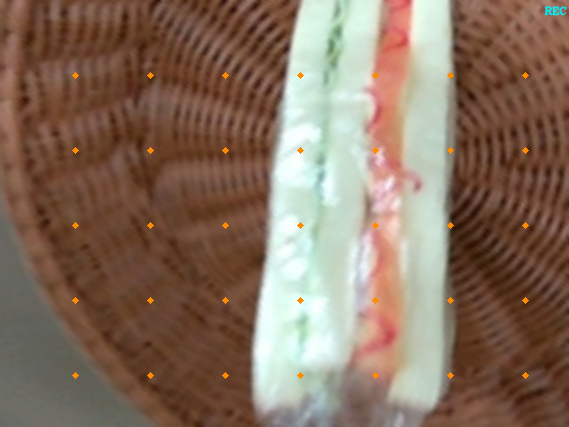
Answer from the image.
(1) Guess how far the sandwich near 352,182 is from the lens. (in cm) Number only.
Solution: 19.2
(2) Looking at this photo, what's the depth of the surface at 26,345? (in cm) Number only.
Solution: 37.3
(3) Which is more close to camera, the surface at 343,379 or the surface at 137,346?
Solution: surface at 343,379
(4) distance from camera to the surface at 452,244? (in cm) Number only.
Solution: 27.8
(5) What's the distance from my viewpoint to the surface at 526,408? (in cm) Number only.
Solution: 27.7
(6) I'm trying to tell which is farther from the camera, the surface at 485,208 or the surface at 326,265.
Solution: surface at 485,208
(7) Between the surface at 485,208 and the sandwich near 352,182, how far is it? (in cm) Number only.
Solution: 9.8
